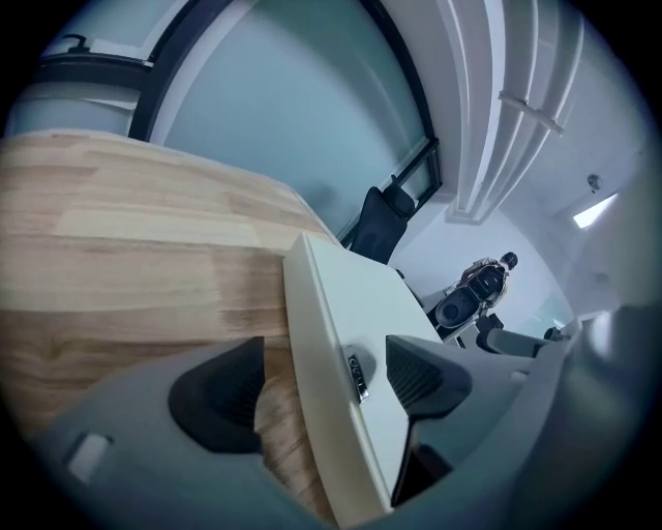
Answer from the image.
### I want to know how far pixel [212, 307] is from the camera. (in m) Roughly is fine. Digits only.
0.11

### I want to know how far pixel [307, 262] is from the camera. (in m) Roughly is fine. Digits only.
0.13

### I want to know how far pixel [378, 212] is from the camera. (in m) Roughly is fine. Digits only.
0.89

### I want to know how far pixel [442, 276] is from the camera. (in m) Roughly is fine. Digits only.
2.59

